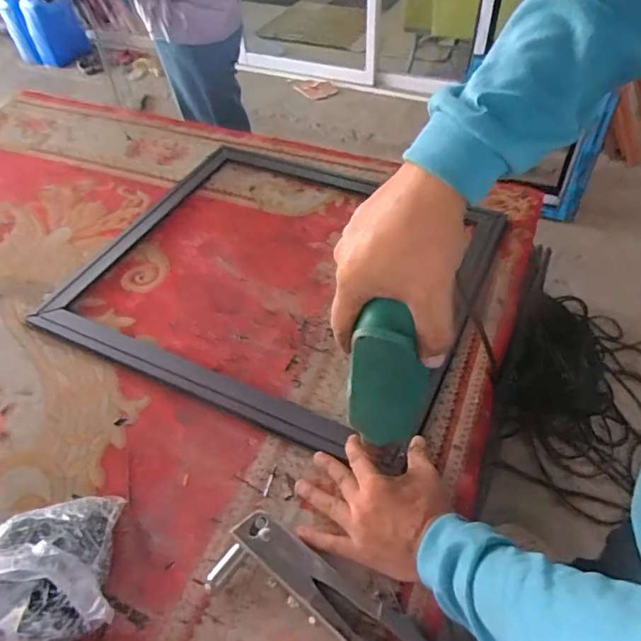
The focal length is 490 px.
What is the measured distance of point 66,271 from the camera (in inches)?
30.57

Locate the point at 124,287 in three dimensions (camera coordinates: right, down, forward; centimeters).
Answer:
(-29.4, -4.9, 74.2)

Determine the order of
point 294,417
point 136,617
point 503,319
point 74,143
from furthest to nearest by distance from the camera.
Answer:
point 74,143
point 503,319
point 294,417
point 136,617

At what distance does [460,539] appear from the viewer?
39.4cm

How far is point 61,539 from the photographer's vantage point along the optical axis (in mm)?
457

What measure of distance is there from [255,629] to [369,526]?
13.6 cm

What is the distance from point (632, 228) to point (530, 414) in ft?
3.44

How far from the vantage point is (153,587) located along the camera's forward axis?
1.536 ft

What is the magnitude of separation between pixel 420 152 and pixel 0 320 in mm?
657

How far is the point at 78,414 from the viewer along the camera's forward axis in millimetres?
597

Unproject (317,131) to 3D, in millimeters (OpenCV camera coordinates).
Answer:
(-17, -987, 2573)

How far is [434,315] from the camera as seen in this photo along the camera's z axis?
32.3 centimetres

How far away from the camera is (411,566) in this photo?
450 millimetres

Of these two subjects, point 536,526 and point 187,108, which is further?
point 187,108

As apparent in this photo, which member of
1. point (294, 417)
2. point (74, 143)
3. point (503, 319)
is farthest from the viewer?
point (74, 143)

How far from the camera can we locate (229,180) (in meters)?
0.90

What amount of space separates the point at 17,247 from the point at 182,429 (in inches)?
19.10

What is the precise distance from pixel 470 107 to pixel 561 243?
1.80m

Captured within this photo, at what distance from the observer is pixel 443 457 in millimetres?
540

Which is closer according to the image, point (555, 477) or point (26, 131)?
point (26, 131)

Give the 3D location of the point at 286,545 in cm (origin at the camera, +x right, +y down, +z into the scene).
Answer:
(-3.2, 21.5, 47.3)

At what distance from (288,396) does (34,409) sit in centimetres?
31.2
